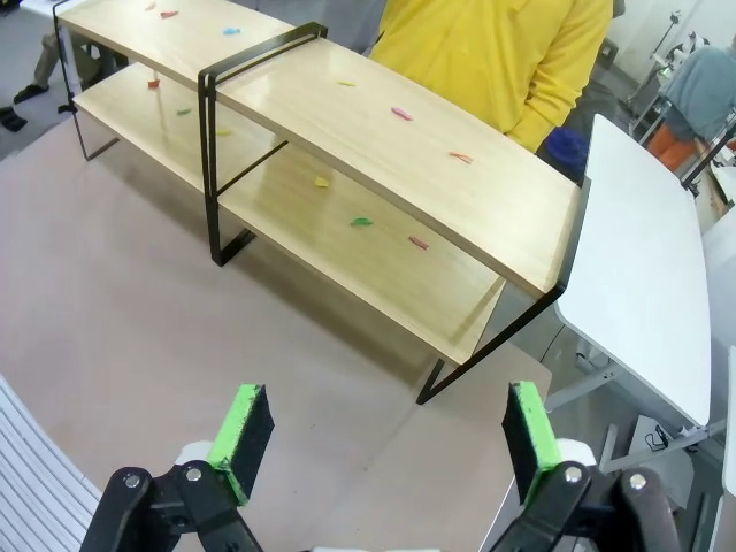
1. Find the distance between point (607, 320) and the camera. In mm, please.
~816 mm
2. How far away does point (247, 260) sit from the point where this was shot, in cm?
~68.9 cm
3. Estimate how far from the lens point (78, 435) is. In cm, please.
~46.7 cm
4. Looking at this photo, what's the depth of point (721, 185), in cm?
~141.5 cm
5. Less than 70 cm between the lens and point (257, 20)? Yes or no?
Yes
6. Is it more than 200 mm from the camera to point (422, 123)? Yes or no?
Yes
